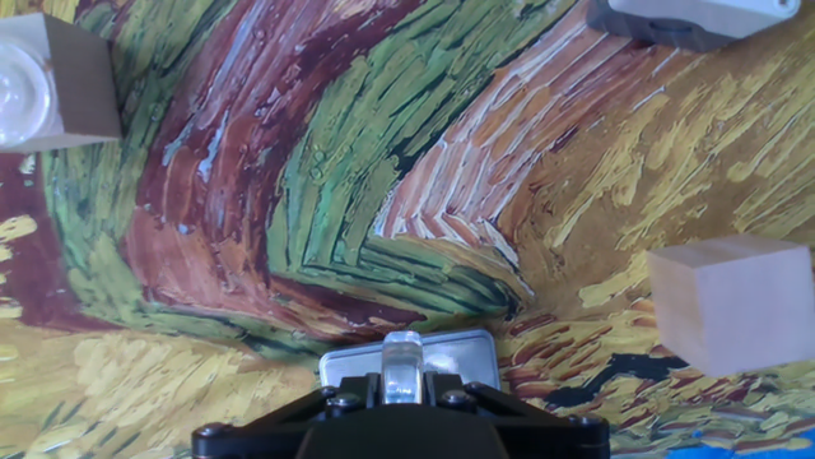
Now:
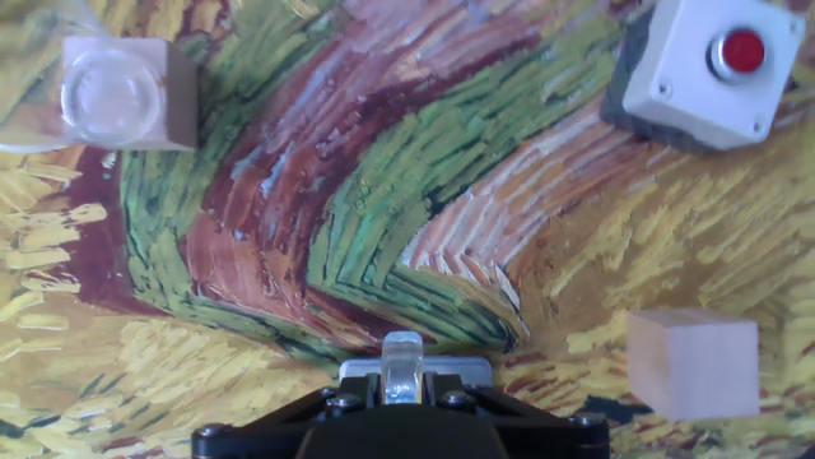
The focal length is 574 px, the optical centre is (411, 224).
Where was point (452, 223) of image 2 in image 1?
[427, 179]
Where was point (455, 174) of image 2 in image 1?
[422, 121]
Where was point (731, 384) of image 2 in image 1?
[783, 325]
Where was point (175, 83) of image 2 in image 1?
[65, 64]
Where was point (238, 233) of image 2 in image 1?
[183, 227]
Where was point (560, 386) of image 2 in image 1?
[578, 348]
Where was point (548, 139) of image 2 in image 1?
[528, 62]
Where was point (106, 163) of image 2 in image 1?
[25, 169]
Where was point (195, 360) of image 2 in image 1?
[158, 373]
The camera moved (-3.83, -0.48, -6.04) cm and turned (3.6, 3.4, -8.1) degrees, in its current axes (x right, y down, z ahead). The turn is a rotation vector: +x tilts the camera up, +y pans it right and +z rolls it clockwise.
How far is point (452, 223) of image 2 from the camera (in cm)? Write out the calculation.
In image 1: (427, 179)
Lens distortion: small
Without the rotation = (427, 179) rotated by (-3.6, -3.4, 8.1) degrees = (397, 215)
Shift in x = 397 - 452 = -55 px
Pixels from centre = 397 - 411 = -14 px
Depth = (focal length * move right - pixels from centre * move ahead) / shift = (574 * (-3.83) - (-14) * (-6.04)) / (-55) = (-2198.42 - 84.56) / (-55) = -2282.98 / (-55) = 41.5 cm
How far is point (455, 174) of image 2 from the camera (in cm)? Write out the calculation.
In image 1: (422, 121)
Lens distortion: small
Without the rotation = (422, 121) rotated by (-3.6, -3.4, 8.1) degrees = (400, 158)
Shift in x = 400 - 455 = -55 px
Pixels from centre = 400 - 411 = -11 px
Depth = (focal length * move right - pixels from centre * move ahead) / shift = (574 * (-3.83) - (-11) * (-6.04)) / (-55) = (-2198.42 - 66.44) / (-55) = -2264.86 / (-55) = 41.2 cm
